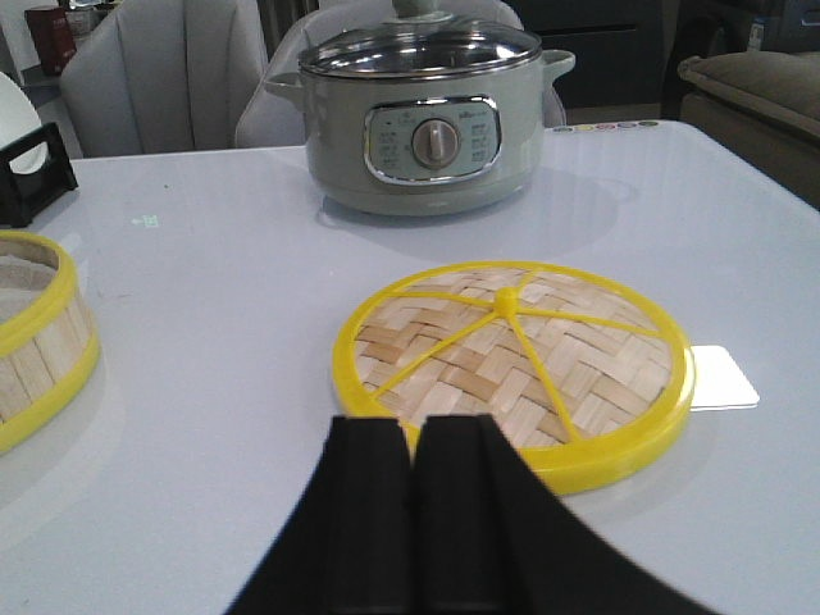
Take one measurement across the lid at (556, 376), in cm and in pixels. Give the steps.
Real size ≈ 21.4 cm
Opposite edges: (355, 312), (685, 418)
Size in the image = √((685 − 355)² + (418 − 312)²) = 347 px
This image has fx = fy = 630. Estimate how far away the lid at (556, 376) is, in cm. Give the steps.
Depth = focal length × real size / size in the image = 630 × 21.4 / 347 = 38.9 cm
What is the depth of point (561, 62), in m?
0.620
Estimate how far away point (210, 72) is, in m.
1.356
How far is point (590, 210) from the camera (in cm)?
61.1
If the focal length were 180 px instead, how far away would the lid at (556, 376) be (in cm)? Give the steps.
Depth = focal length × real size / size in the image = 180 × 21.4 / 347 = 11.1 cm
